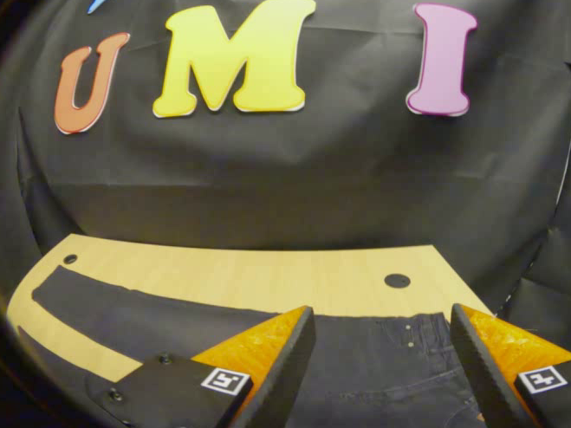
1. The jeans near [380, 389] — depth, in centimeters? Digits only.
26.5
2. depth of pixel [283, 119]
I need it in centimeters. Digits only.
54.8
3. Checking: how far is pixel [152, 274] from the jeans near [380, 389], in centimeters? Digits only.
55.8
